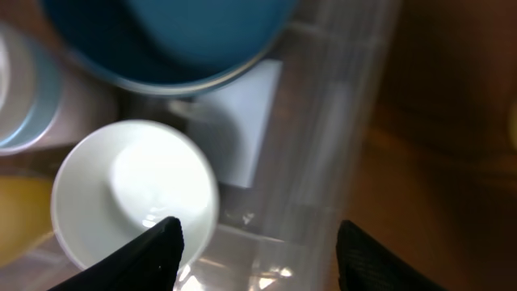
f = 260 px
1. Once the photo is flipped left to right, which side of the frame holds the pale yellow bowl at <26, 191>, left or right?
right
2. In photo terms, if a rope tied to the pale yellow bowl at <26, 191> is pulled rightwards, does the pale yellow bowl at <26, 191> move toward the centre or away from the centre?
toward the centre
